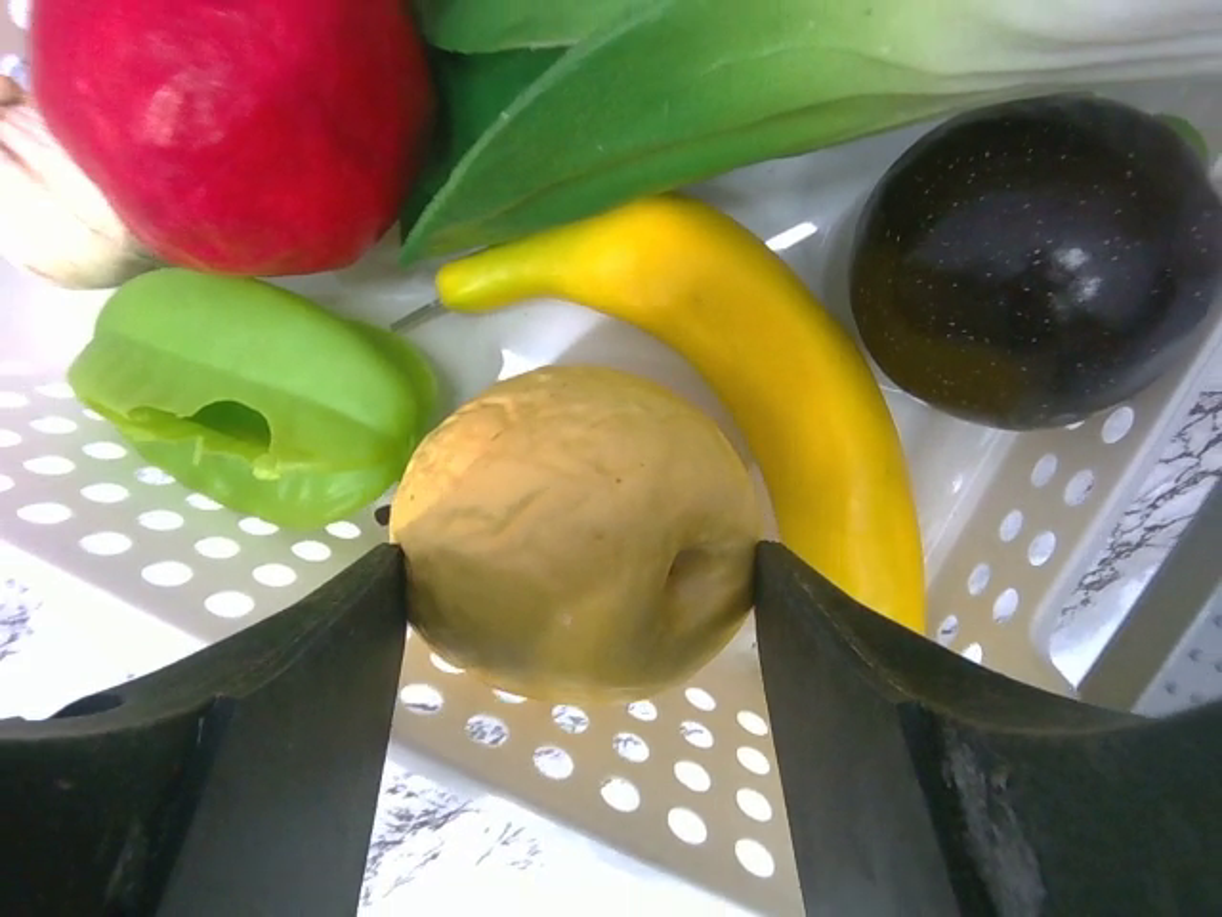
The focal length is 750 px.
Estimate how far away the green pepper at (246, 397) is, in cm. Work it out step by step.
Physical size ~ 5.1 cm
Edges: (202, 494), (295, 295)
Size in the image = sqrt((295 - 202)**2 + (494 - 295)**2) = 220 px
Depth = focal length * physical size / size in the image = 750 * 5.1 / 220 = 17.4 cm
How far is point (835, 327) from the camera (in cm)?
16.3
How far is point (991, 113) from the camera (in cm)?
13.8
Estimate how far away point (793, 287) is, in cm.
16.0
